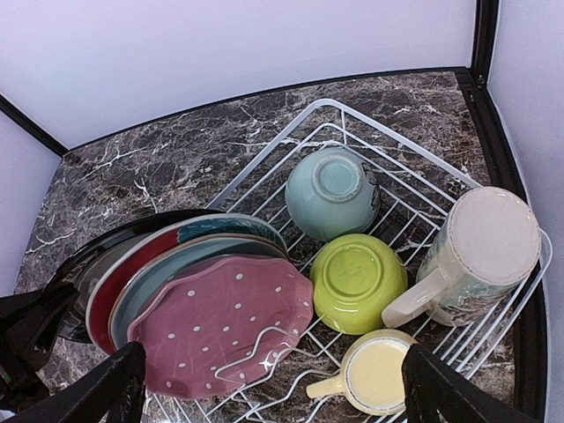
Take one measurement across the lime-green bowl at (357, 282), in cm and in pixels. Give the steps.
Physical span ≈ 10.4 cm
Edge pixels: (327, 325), (382, 240)
Span in pixels = sqrt((382 - 327)^2 + (325 - 240)^2) = 101 px
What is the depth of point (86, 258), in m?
0.198
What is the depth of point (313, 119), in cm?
49.0
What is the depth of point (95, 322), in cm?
21.0
